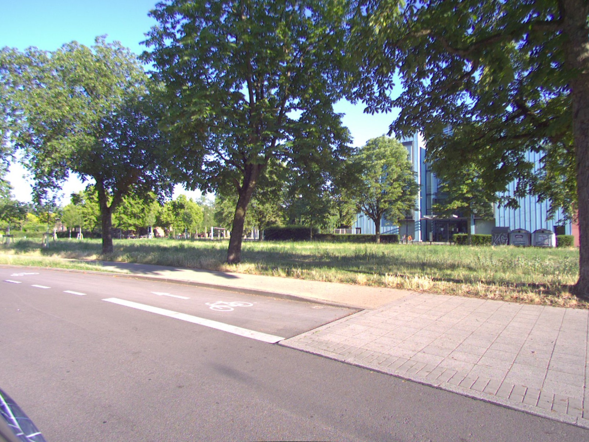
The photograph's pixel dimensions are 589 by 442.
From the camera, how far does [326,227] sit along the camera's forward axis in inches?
2027

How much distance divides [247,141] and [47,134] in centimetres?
1436

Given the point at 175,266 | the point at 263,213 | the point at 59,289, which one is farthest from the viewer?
the point at 263,213

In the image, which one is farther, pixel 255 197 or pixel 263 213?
pixel 263 213

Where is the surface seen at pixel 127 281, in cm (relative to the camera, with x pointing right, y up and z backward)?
(-494, -174, -1090)

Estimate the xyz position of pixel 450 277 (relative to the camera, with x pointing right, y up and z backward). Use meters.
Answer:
(3.94, -1.38, -9.27)

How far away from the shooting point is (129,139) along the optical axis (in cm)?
1898

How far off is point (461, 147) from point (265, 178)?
24.4 ft

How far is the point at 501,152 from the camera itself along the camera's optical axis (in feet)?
39.0

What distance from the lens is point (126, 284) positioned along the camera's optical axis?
9.98 metres

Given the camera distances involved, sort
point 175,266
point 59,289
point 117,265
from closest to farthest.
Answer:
point 59,289 → point 175,266 → point 117,265

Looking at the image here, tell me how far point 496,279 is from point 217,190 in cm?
961

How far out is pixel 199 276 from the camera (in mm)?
10835

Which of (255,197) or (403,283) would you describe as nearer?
(403,283)

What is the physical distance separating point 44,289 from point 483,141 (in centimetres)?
1291

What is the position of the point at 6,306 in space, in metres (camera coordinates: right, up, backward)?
(-5.72, -1.65, -7.31)

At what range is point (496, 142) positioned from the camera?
34.5ft

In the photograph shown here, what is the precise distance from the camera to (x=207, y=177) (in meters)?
13.1

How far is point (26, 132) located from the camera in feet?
53.2

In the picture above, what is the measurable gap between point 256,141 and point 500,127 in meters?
7.18

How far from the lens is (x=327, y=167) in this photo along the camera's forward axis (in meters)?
12.8

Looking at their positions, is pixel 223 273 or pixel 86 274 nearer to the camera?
pixel 223 273

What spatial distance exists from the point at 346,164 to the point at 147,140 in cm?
1133
